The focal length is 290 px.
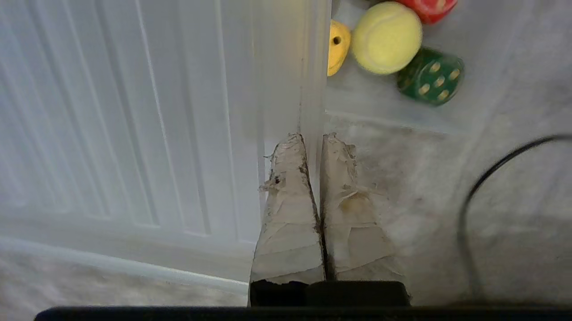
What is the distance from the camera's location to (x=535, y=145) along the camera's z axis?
14.92 inches

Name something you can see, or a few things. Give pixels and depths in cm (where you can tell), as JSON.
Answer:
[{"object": "tennis ball", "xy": [386, 37], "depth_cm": 27.7}, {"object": "green die", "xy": [429, 76], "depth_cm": 29.7}, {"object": "black cable", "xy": [490, 172]}]

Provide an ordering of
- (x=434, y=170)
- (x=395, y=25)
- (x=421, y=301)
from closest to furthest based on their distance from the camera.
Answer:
(x=395, y=25) < (x=434, y=170) < (x=421, y=301)

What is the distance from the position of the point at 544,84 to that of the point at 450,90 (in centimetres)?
14.8

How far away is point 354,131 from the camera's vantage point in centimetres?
36.9

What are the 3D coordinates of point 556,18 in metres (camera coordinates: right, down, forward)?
(0.302, -0.162, 0.322)

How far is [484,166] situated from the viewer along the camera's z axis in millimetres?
390

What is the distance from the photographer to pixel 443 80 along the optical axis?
0.300m

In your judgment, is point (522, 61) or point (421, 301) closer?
point (522, 61)

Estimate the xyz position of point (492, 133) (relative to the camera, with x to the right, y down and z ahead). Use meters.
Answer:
(0.267, -0.037, 0.372)

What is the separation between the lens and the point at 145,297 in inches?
19.21

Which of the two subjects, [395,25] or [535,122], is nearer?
[395,25]

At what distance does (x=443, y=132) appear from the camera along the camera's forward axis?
370 millimetres

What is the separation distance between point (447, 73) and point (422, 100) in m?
0.035

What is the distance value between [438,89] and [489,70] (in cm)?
9.8

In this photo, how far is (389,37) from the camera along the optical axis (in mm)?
277

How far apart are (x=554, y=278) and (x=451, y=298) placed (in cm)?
16.4

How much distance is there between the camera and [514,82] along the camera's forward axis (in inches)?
13.64
